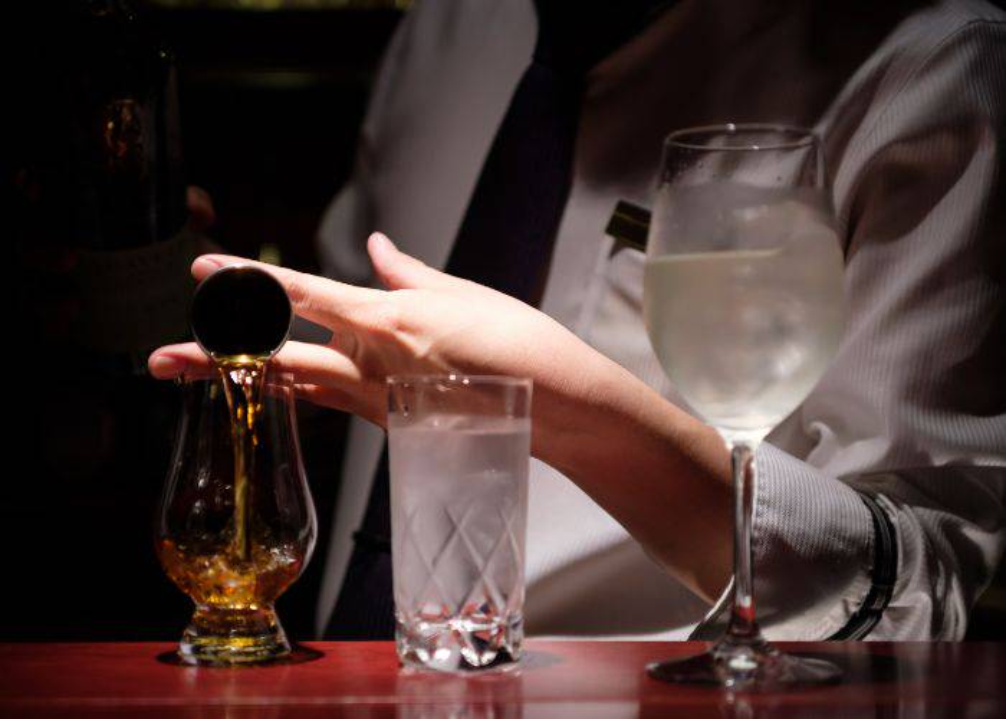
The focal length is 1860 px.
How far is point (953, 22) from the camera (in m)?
1.039
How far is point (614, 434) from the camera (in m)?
0.870
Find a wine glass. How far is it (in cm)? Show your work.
Position in the image: (743, 332)
Opposite edges: (743, 125), (743, 686)
Apparent size = 686 - 125 = 561 px
Actual size ≈ 20.7 cm
Depth = focal length * actual size / apparent size = 1860 * 20.7 / 561 = 68.6 cm
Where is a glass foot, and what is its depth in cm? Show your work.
Position in the image: (746, 667)
Opposite edges: (648, 666), (841, 670)
Apparent size = sqrt((841 - 648)^2 + (670 - 666)^2) = 193 px
Actual size ≈ 7.0 cm
Depth = focal length * actual size / apparent size = 1860 * 7.0 / 193 = 67.5 cm
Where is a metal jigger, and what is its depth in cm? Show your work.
Position in the image: (240, 314)
Opposite edges: (193, 309), (292, 318)
Apparent size = sqrt((292 - 193)^2 + (318 - 309)^2) = 99 px
Actual size ≈ 3.9 cm
Depth = focal length * actual size / apparent size = 1860 * 3.9 / 99 = 73.3 cm
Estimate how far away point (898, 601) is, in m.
0.915
